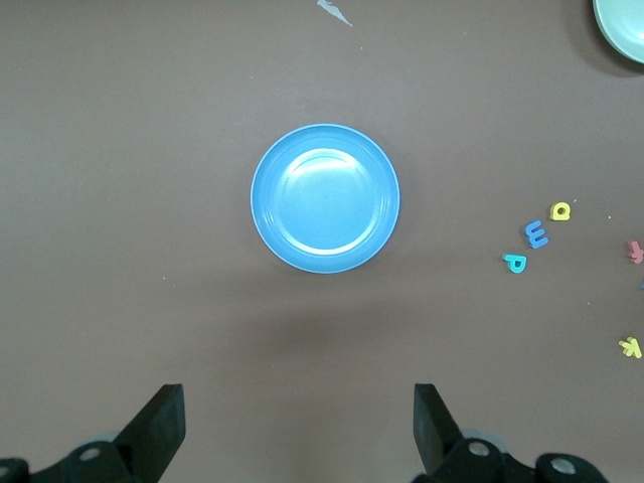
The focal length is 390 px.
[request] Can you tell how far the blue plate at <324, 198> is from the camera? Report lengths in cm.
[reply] Around 53.4 centimeters.
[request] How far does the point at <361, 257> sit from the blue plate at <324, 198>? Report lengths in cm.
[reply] Looks like 9.5 centimeters.
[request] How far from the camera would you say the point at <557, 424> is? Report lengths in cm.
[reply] Around 59.8 centimeters.
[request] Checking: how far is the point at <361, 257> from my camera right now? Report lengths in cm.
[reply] The point at <361, 257> sits about 53.4 centimeters away.
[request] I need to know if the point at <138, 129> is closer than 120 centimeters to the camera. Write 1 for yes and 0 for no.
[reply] 1
